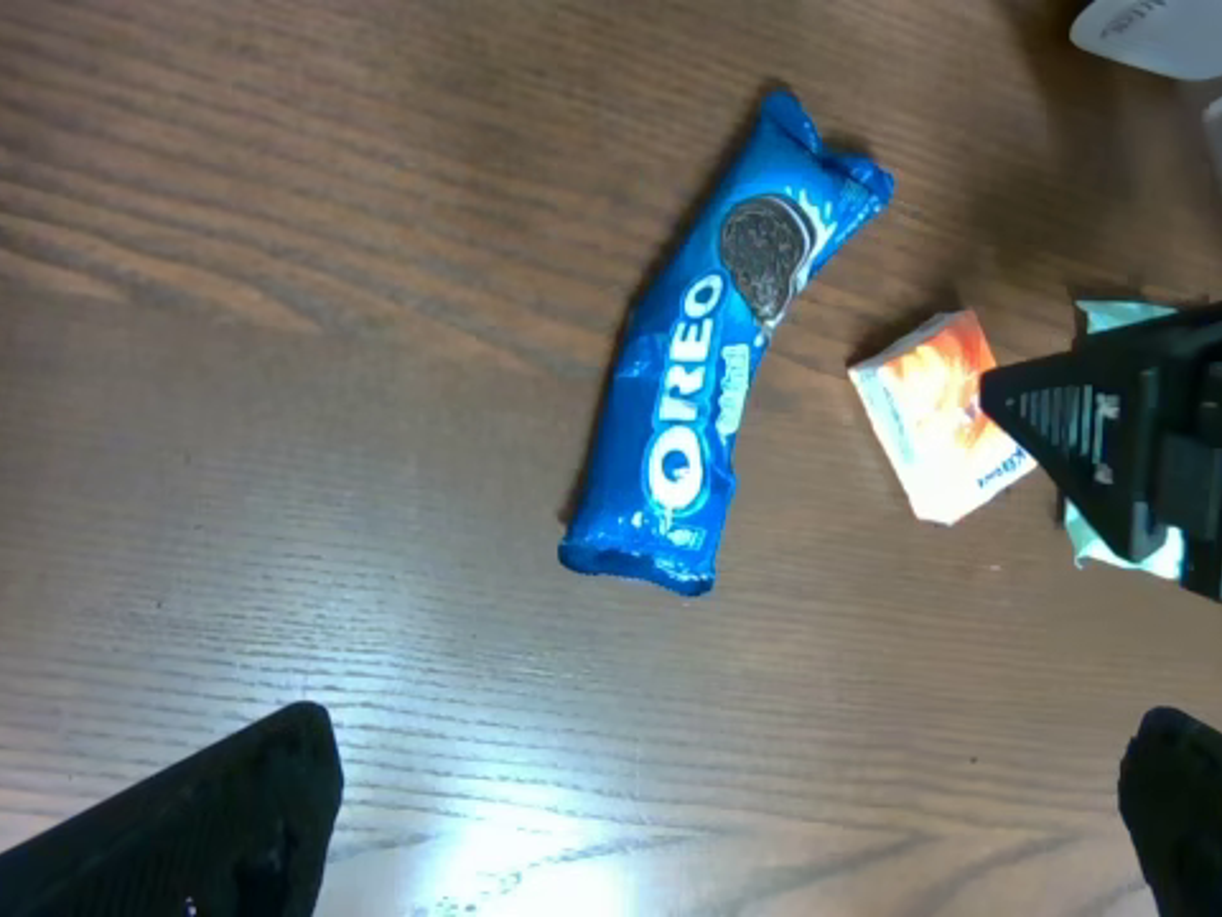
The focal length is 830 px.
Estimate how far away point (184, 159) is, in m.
0.274
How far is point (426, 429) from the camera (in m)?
0.303
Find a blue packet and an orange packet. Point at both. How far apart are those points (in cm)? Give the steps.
Blue packet: at (798, 199), depth ≈ 30.2 cm
Orange packet: at (955, 454), depth ≈ 33.5 cm
Offset in the image plane ≈ 11.4 cm
Depth offset = 33.5 − 30.2 = 3.3 cm
Total distance = √(offset in the image plane² + depth offset²) = √(11.4² + 3.3²) = 11.9 cm
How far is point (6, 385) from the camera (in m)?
0.266
